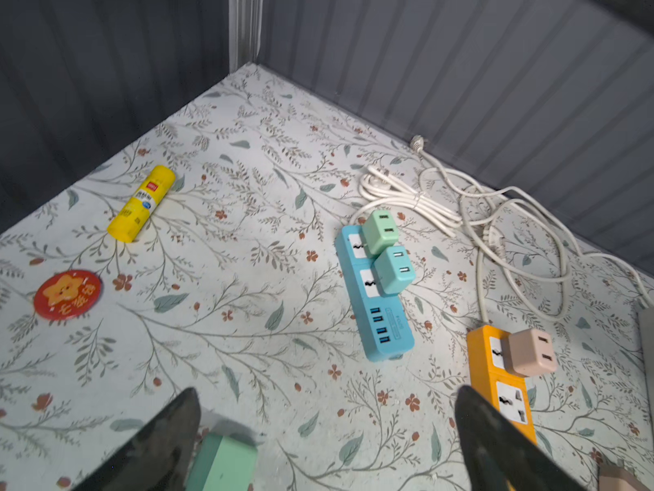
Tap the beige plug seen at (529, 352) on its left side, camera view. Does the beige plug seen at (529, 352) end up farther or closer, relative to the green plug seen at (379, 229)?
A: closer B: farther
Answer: B: farther
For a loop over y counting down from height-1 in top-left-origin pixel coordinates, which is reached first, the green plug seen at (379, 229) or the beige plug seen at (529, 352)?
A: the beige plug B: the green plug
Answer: A: the beige plug
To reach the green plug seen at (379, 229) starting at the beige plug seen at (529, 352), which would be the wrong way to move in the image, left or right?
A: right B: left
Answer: A: right
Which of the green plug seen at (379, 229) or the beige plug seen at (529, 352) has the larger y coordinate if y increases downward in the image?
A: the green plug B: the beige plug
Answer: B: the beige plug
